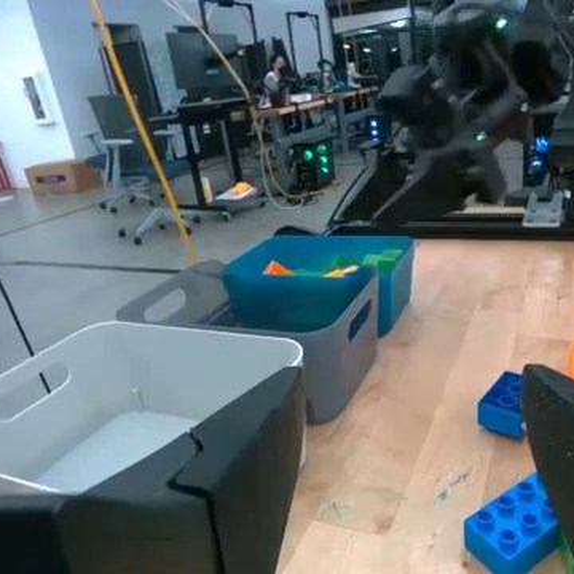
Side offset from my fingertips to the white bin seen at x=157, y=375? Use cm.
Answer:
Just about 17.2 centimetres left.
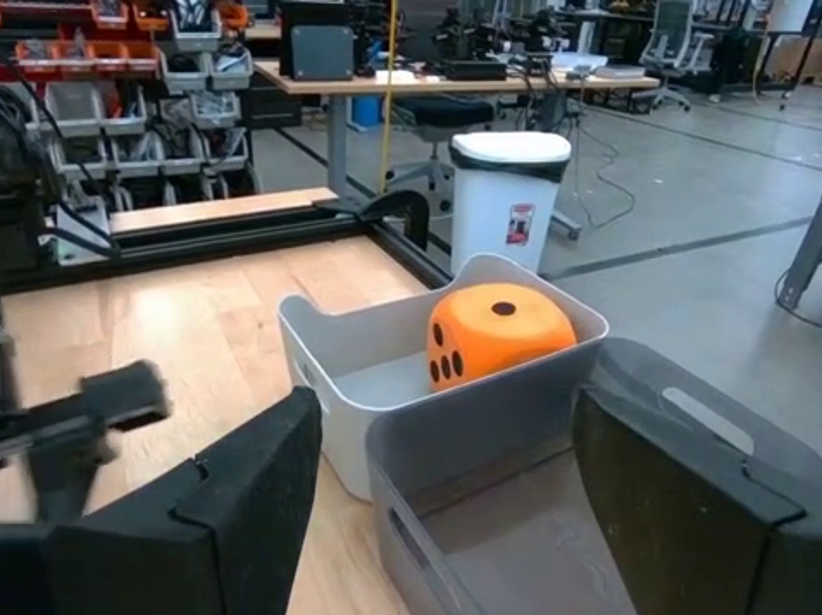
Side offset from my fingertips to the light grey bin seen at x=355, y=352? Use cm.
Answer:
Just about 3.7 centimetres left.
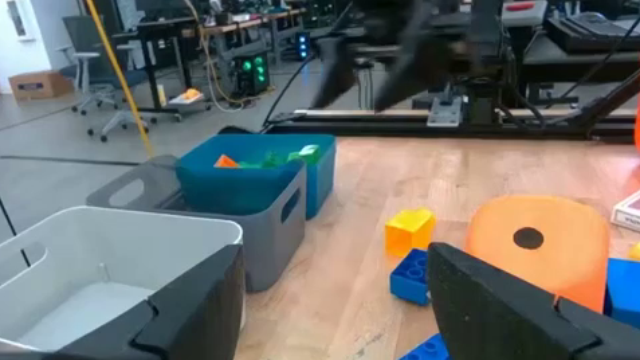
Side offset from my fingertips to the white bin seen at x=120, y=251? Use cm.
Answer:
Just about 17.1 centimetres left.
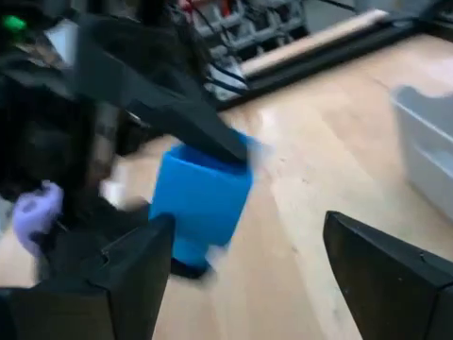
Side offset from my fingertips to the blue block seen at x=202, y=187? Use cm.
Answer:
Just about 1.6 centimetres left.
